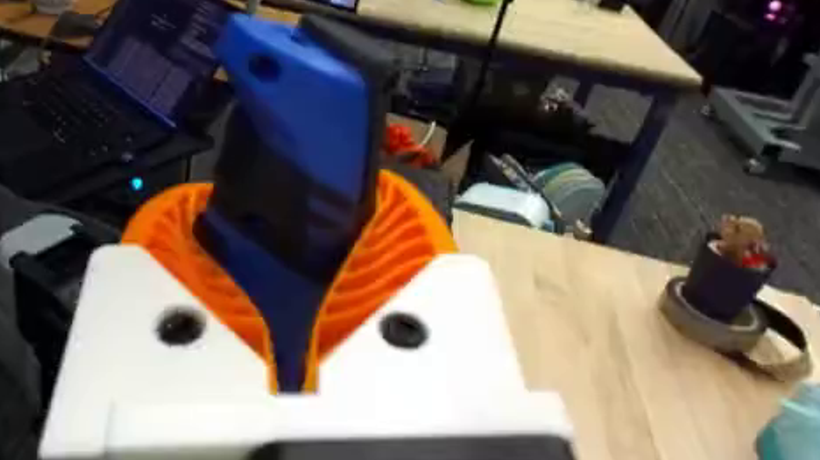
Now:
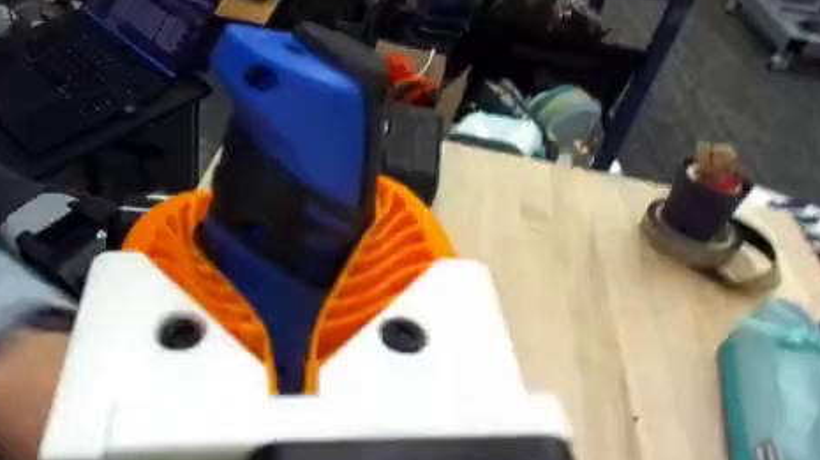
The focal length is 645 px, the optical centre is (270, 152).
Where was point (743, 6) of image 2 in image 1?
[717, 111]
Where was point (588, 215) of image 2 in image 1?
[604, 291]
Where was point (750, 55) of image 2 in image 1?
[727, 158]
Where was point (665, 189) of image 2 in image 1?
[682, 268]
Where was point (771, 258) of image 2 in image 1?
[800, 345]
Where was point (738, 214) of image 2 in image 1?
[760, 296]
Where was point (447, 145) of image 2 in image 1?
[454, 212]
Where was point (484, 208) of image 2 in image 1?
[496, 277]
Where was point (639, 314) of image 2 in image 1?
[667, 396]
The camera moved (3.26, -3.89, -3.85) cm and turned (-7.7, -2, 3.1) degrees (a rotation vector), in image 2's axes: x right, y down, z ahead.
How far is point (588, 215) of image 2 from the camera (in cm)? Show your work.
In image 1: (604, 291)
Lens distortion: small
Corrected for the turn = (604, 291) rotated by (7.7, 2, -3.1) degrees = (632, 185)
Shift in x = 632 - 588 = 44 px
Pixels from centre = 632 - 270 = 362 px
Depth = (focal length * move right - pixels from centre * move ahead) / shift = (645 * 3.26 - 362 * (-3.85)) / 44 = (2102.7 - (-1393.7)) / 44 = 3496.4 / 44 = 79.5 cm
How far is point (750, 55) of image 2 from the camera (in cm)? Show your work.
In image 1: (727, 158)
Lens distortion: small
Corrected for the turn = (727, 158) rotated by (7.7, 2, -3.1) degrees = (764, 44)
Shift in x = 764 - 750 = 14 px
Pixels from centre = 764 - 270 = 494 px
Depth = (focal length * move right - pixels from centre * move ahead) / shift = (645 * 3.26 - 494 * (-3.85)) / 14 = (2102.7 - (-1901.9)) / 14 = 4004.6 / 14 = 286.0 cm
